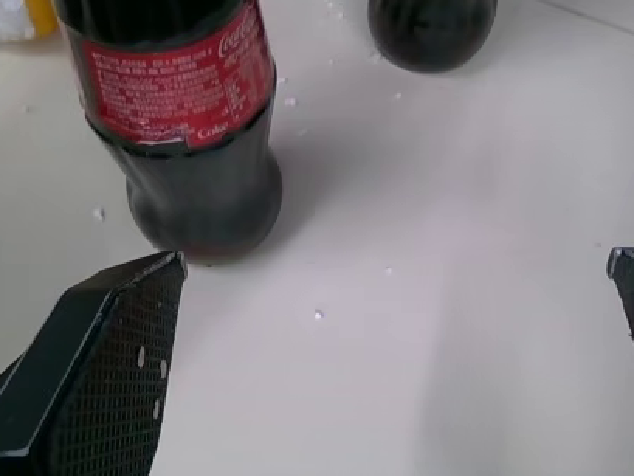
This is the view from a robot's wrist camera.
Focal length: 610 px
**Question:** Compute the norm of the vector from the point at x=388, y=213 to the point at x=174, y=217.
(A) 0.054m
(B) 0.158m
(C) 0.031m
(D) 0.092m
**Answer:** D

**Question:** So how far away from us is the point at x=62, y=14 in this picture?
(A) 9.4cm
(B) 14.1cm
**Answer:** B

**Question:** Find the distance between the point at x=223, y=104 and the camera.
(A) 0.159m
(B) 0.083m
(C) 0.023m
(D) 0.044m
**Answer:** A

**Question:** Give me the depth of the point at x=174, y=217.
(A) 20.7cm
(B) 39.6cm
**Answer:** A

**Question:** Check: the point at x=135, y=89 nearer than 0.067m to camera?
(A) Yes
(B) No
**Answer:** B

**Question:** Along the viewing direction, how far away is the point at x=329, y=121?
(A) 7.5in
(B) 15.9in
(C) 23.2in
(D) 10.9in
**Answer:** D

